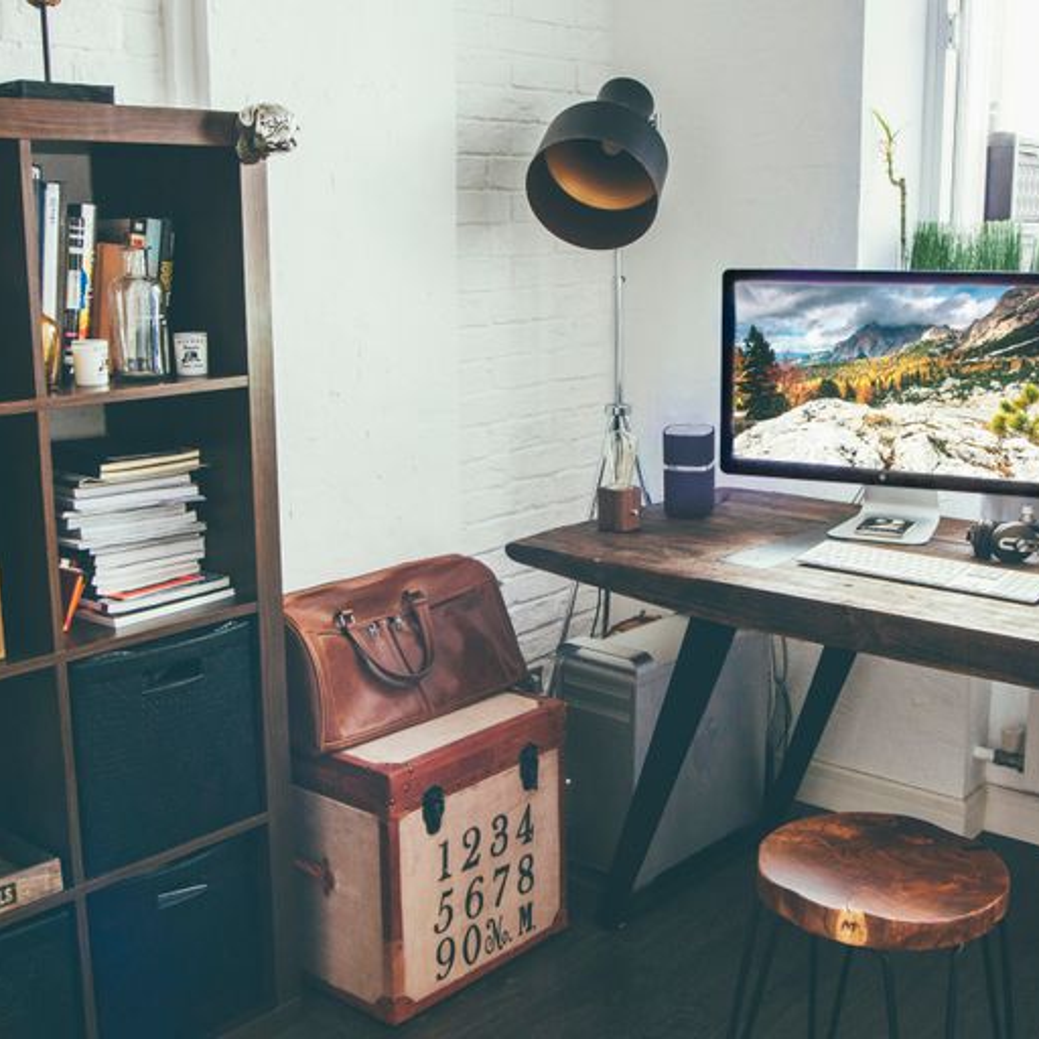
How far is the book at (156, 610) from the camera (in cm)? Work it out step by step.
Endpoints: (77, 619), (236, 594)
True span ≈ 26.0 cm
Apparent span = √((236 − 77)² + (619 − 594)²) = 161 px
Focal length ≈ 1520 px
Distance from the camera = focal length × true span / apparent span = 1520 × 26.0 / 161 = 245.5 cm
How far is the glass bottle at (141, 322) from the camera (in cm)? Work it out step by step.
Endpoints: (141, 247), (141, 381)
True span ≈ 21.2 cm
Apparent span = 381 − 247 = 134 px
Distance from the camera = focal length × true span / apparent span = 1520 × 21.2 / 134 = 240.5 cm
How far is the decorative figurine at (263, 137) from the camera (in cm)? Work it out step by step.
Endpoints: (235, 133), (301, 133)
True span ≈ 10.0 cm
Apparent span = 301 − 235 = 66 px
Distance from the camera = focal length × true span / apparent span = 1520 × 10.0 / 66 = 230.3 cm
